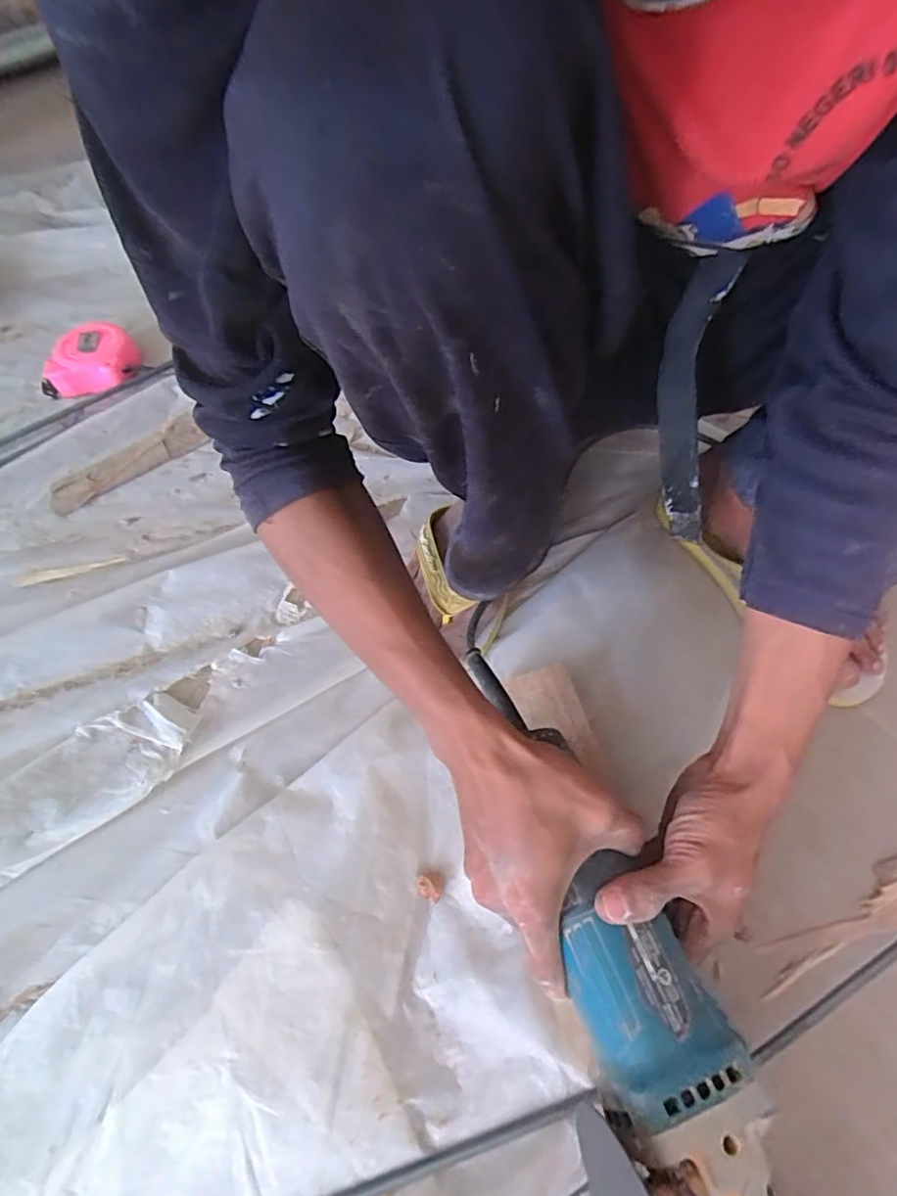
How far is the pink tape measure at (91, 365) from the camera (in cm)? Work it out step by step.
Edge pixels: (44, 362), (142, 361)
True size ~ 11.2 cm
Apparent size = sqrt((142 - 44)**2 + (362 - 361)**2) = 98 px
Focal length ~ 580 px
Distance = focal length * true size / apparent size = 580 * 11.2 / 98 = 66.3 cm
